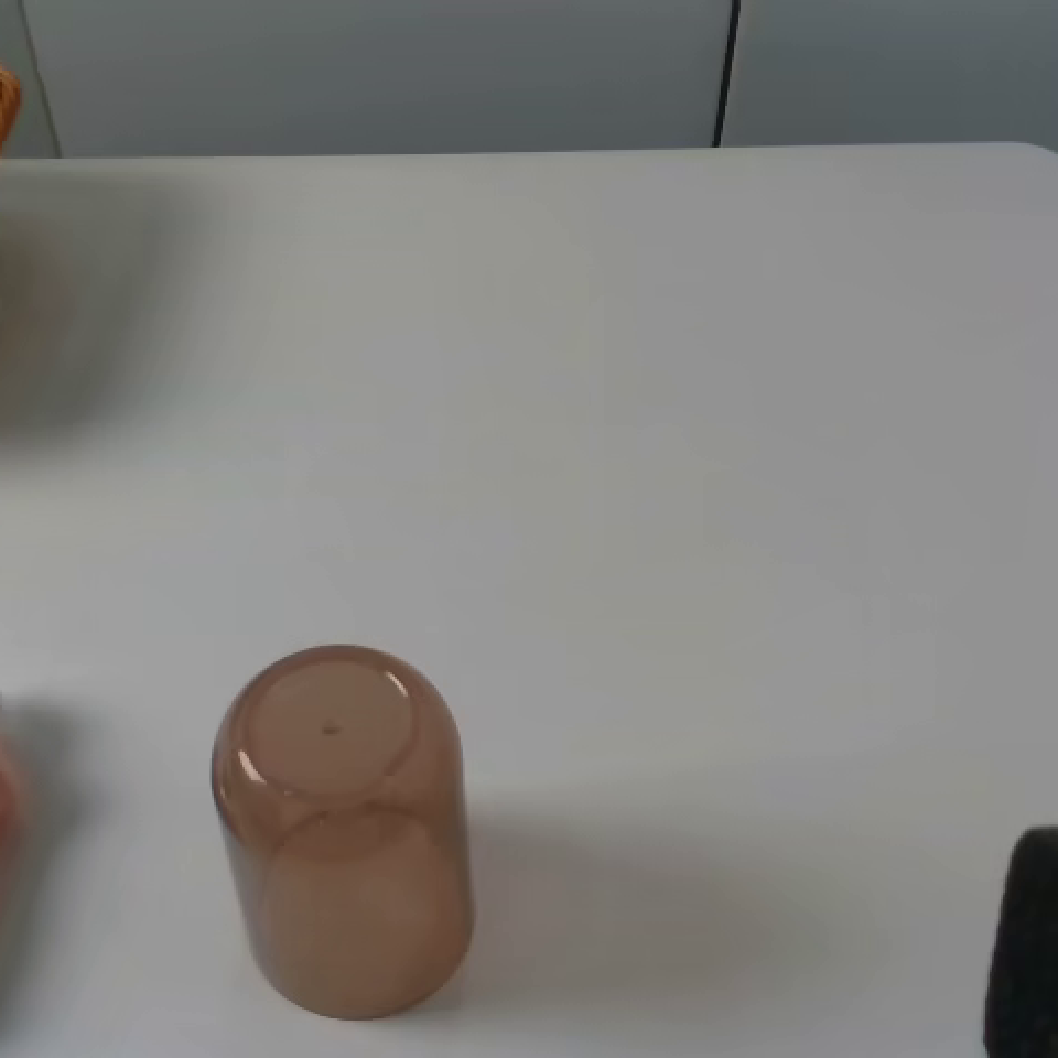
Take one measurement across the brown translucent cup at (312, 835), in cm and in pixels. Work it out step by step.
True span ≈ 6.0 cm
Edge pixels: (226, 843), (465, 822)
Span in the image = √((465 − 226)² + (843 − 822)²) = 240 px
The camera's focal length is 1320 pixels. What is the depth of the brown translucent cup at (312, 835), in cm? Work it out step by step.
Distance from the camera = focal length × true span / span in the image = 1320 × 6.0 / 240 = 33.0 cm
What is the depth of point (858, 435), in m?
0.518
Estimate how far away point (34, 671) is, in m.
0.453
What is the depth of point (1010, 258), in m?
0.590
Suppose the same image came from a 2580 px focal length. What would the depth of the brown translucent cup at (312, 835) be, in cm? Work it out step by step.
Distance from the camera = focal length × true span / span in the image = 2580 × 6.0 / 240 = 64.5 cm
